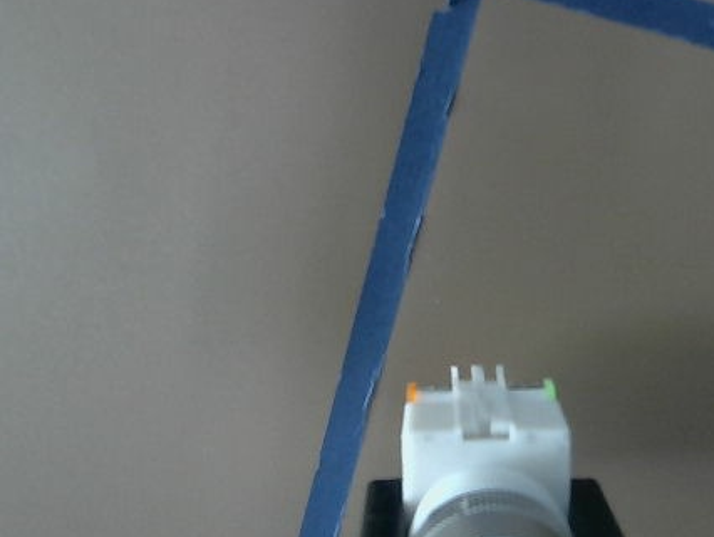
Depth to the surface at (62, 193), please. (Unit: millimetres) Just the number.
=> 202
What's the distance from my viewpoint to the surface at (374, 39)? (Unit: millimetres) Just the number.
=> 184
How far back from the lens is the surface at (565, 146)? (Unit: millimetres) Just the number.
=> 184
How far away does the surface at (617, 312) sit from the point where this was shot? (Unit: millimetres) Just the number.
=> 191
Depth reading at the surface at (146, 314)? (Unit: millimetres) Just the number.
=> 206
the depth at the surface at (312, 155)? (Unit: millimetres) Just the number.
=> 192
